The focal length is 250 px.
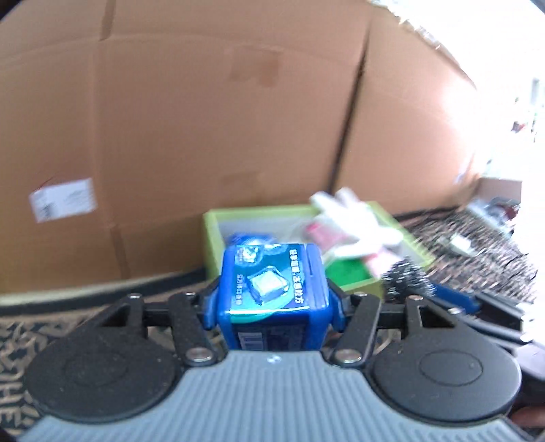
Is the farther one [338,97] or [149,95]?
[338,97]

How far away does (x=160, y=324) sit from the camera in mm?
87

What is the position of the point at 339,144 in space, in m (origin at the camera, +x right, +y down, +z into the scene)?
(0.105, -0.125, 0.387)

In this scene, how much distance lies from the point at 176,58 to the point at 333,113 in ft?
0.768

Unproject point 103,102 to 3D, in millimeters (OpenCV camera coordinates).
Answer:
(-175, -123, 196)

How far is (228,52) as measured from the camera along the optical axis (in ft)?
0.760

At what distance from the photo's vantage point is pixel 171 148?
26.5 centimetres

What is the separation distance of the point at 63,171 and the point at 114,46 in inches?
5.77

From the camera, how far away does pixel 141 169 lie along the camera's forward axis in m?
0.259

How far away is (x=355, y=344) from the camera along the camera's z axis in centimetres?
6.6

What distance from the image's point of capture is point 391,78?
0.351m

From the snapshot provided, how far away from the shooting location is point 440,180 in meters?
0.617

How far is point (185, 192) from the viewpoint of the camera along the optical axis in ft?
0.998

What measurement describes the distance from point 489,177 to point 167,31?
1343 millimetres

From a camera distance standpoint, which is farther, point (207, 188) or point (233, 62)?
point (207, 188)

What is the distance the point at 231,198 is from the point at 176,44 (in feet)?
0.695

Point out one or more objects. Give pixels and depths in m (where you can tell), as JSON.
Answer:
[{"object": "green open box", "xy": [213, 235], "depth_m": 0.310}, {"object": "blue box", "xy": [273, 282]}, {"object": "cardboard", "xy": [61, 200], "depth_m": 0.220}]

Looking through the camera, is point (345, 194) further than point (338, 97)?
Yes
